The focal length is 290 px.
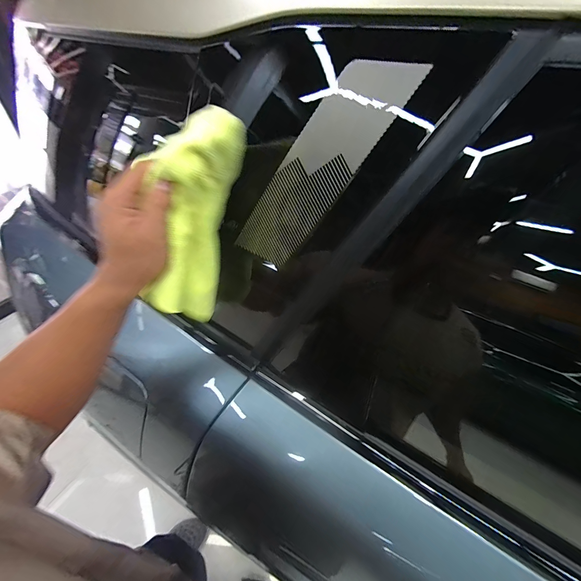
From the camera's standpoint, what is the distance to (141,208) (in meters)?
0.26

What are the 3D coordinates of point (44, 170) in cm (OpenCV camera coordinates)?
(-66.3, -32.3, 78.9)

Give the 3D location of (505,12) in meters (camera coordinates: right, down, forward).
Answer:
(0.136, -0.176, 0.185)

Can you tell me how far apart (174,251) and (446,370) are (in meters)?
0.61

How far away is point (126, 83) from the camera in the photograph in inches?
41.54

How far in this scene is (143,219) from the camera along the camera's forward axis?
25.7cm

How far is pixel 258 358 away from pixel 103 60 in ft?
3.13

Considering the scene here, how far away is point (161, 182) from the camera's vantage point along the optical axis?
25.4 cm

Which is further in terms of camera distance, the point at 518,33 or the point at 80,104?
the point at 80,104

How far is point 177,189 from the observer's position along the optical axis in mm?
258

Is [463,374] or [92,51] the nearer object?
[463,374]

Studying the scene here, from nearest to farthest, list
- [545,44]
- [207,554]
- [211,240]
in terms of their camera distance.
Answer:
1. [545,44]
2. [211,240]
3. [207,554]

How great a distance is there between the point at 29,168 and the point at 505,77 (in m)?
0.99

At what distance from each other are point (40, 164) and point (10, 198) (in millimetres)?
113

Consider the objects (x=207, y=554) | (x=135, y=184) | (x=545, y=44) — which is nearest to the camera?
(x=545, y=44)

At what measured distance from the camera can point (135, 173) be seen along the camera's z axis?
247 millimetres

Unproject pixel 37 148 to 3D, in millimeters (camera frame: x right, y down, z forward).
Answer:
(-618, -347, 715)

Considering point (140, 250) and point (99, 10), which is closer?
point (140, 250)

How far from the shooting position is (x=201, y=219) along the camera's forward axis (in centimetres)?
27.6

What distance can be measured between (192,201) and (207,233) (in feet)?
0.12

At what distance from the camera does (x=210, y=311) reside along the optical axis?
1.198 feet

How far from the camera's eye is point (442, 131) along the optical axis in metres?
0.22

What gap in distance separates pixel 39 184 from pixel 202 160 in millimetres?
857
